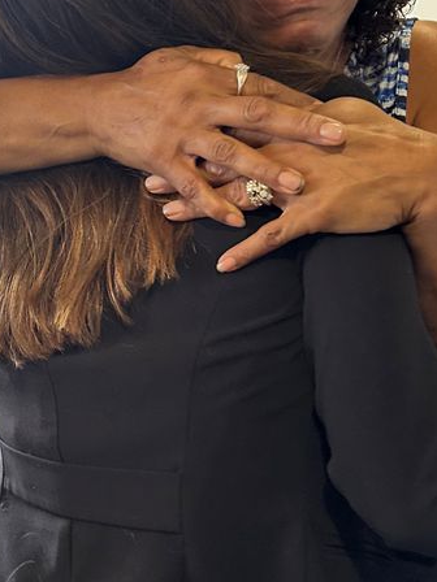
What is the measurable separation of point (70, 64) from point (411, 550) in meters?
0.43

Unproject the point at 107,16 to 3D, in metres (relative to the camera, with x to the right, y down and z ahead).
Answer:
(-0.08, -0.20, 0.68)

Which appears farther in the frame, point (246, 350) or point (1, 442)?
point (1, 442)

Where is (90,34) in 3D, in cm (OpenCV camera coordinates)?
(-9, -19, 70)

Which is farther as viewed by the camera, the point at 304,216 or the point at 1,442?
the point at 1,442

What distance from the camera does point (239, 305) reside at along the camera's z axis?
64 centimetres

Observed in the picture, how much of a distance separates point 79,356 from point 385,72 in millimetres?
504

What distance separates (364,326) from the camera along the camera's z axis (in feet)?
2.03

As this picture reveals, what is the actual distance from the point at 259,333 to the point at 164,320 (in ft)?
0.21

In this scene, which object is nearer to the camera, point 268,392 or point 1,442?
point 268,392

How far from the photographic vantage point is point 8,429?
29.4 inches

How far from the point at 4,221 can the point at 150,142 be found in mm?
136

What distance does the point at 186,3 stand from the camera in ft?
2.27

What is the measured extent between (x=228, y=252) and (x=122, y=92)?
15 centimetres

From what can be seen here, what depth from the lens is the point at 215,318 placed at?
0.64 meters

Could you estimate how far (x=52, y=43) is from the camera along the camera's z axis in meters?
0.72

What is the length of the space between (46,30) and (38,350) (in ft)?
0.77

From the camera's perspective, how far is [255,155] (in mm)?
672

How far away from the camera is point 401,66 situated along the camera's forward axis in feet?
3.27

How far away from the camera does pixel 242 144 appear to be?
0.68m

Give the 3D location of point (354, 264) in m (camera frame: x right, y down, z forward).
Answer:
(0.09, -0.02, 0.64)
